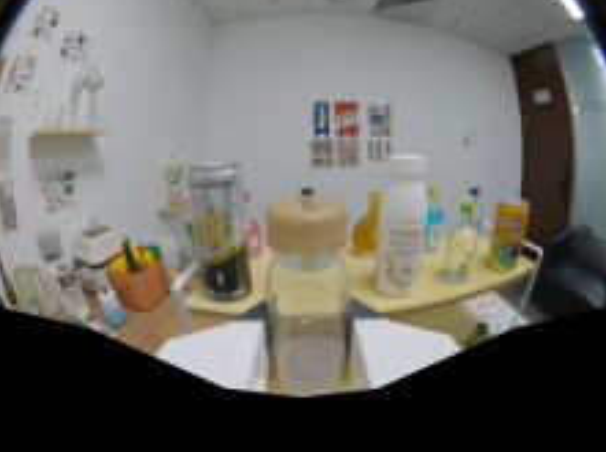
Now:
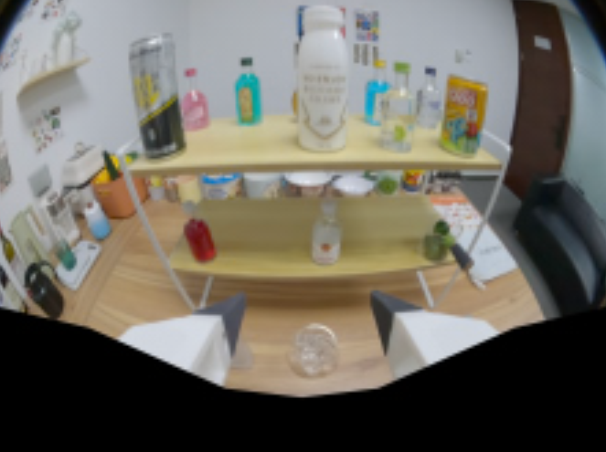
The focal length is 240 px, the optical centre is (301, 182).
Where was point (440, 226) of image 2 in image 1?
[480, 328]
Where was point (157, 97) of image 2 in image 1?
[228, 239]
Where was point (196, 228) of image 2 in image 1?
hidden
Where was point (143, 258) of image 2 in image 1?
hidden
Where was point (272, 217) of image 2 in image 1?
hidden
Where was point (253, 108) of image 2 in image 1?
hidden
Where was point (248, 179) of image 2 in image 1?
hidden
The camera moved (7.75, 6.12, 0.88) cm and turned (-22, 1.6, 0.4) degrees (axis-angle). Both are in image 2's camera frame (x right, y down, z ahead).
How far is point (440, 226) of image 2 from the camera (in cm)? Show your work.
In image 1: (480, 328)
Lens distortion: too large to triangulate
Depth by eye ≈ 32.5 cm
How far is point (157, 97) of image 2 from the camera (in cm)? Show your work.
In image 1: (228, 239)
Lens distortion: too large to triangulate
Depth by eye ≈ 20.8 cm
